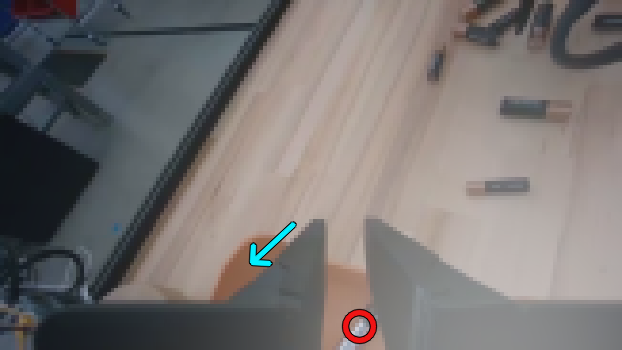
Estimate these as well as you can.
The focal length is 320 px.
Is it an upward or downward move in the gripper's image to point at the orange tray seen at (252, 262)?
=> down
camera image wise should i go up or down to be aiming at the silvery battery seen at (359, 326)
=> down
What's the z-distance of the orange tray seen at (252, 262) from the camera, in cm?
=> 22.5 centimetres
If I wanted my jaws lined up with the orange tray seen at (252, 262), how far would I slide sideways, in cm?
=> left by 5.4 centimetres
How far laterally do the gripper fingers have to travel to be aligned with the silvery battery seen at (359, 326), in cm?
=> right by 2.3 centimetres
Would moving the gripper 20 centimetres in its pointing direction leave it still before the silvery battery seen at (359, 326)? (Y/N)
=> N
